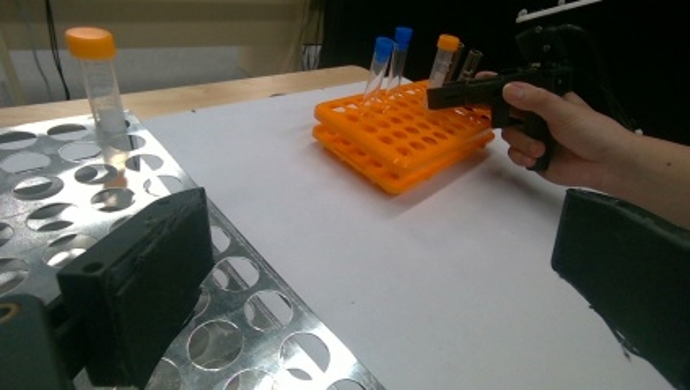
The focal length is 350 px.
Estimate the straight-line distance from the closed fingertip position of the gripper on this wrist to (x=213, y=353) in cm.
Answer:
7.9

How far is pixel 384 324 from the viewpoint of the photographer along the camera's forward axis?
0.234 meters

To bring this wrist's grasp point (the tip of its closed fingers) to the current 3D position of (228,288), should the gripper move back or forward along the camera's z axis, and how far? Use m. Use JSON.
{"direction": "forward", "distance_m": 0.035}

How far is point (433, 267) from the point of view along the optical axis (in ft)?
0.938

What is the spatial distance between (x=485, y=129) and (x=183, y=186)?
0.353m

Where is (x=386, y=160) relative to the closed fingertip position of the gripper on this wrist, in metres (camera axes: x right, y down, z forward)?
(0.028, -0.034, 0.209)

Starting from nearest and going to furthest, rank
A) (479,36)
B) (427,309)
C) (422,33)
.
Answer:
(427,309) < (479,36) < (422,33)

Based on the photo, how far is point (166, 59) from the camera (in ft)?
6.604

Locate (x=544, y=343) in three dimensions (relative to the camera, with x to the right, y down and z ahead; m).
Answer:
(0.142, 0.106, 0.249)

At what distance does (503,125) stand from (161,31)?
148.8 cm

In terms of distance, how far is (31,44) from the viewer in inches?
45.98

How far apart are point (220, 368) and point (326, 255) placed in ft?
0.502

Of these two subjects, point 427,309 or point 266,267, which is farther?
point 427,309

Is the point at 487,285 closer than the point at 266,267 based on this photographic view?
No

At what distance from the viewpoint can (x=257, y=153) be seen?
358 millimetres

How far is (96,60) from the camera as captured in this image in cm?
18.4

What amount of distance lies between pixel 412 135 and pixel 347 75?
0.342m

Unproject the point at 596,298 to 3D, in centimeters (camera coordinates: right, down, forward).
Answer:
(5.7, 2.3, 7.9)

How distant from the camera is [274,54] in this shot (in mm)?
1875

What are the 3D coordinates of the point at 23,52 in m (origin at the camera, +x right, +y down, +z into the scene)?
(-1.070, -0.475, 1.171)

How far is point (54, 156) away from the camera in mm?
184

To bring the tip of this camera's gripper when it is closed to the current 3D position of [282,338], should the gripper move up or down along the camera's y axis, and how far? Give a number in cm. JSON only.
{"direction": "down", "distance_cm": 5.3}

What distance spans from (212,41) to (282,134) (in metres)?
1.420

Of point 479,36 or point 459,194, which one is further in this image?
point 479,36

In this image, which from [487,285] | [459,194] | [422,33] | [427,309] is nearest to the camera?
[427,309]

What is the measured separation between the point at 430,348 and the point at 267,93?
418 millimetres

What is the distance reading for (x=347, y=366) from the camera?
13.2cm
